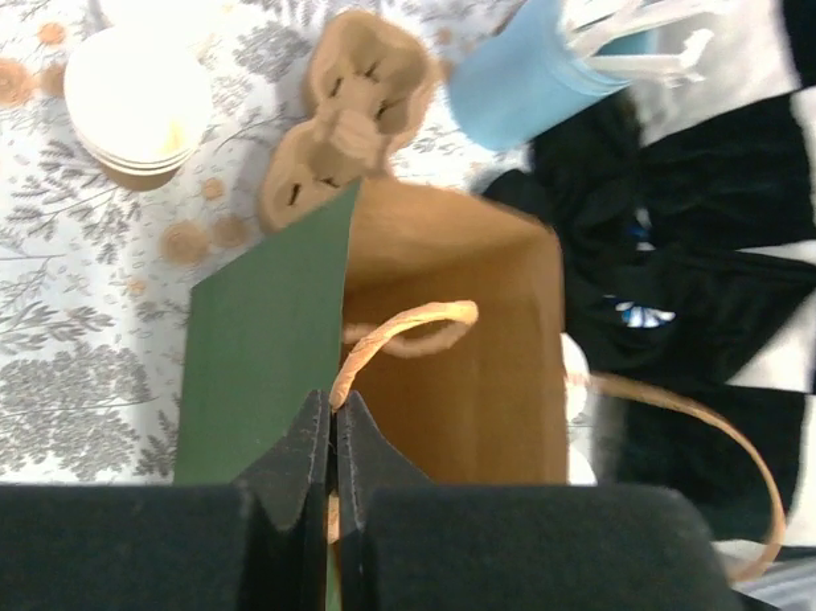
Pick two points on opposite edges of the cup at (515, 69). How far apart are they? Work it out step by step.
Actual size ~ 9.9 cm
Opposite edges: (489, 39), (559, 122)
Size in the image = sqrt((559 - 489)**2 + (122 - 39)**2) = 109 px
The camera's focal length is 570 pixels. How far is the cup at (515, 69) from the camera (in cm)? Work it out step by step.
Depth = focal length * actual size / size in the image = 570 * 9.9 / 109 = 51.8 cm
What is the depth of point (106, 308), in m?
0.45
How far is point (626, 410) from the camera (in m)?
0.58
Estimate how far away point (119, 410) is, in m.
0.45
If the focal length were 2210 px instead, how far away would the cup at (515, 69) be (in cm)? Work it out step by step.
Depth = focal length * actual size / size in the image = 2210 * 9.9 / 109 = 200.7 cm
